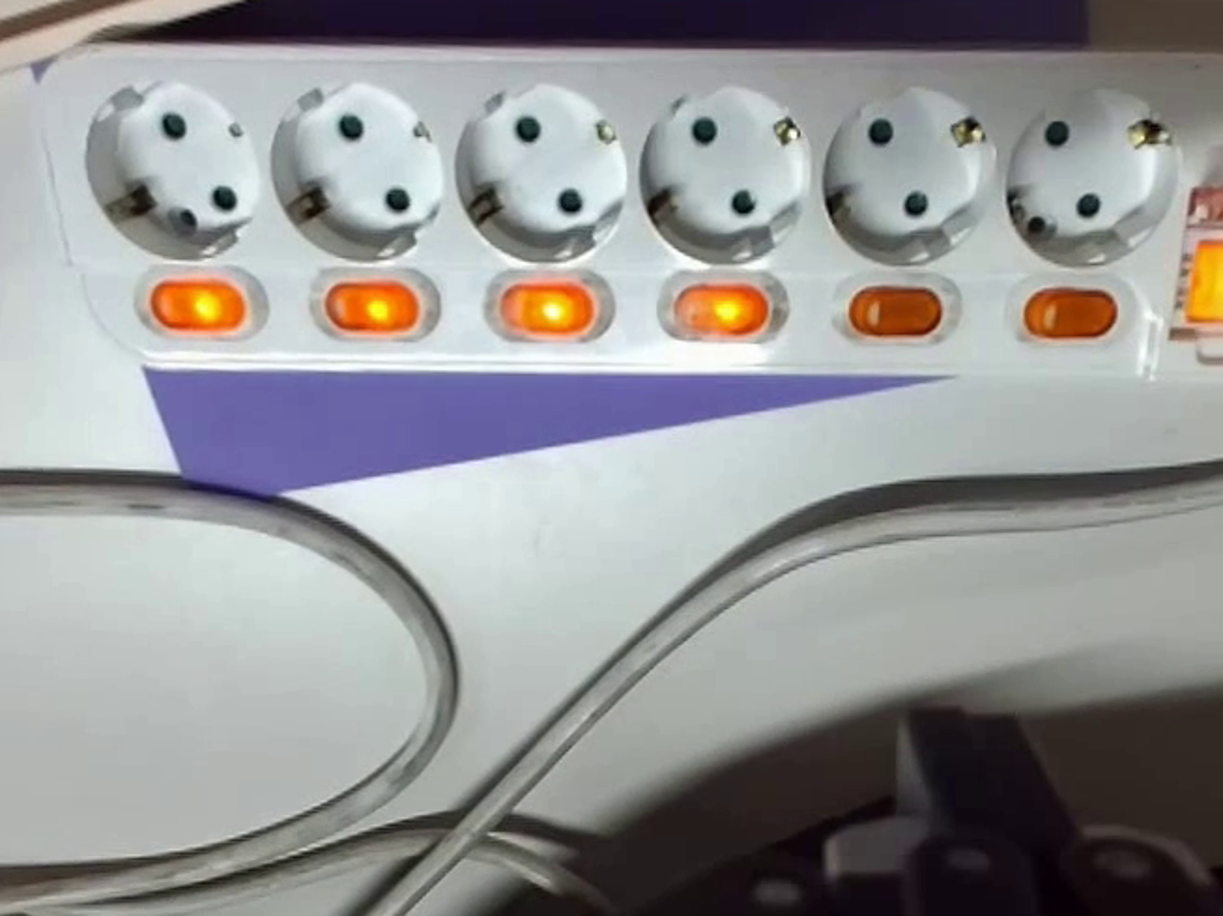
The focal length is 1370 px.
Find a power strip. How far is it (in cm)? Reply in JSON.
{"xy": [346, 208], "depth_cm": 33.2}
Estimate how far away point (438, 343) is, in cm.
33.3
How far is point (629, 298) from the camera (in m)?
0.328
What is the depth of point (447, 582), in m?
0.401
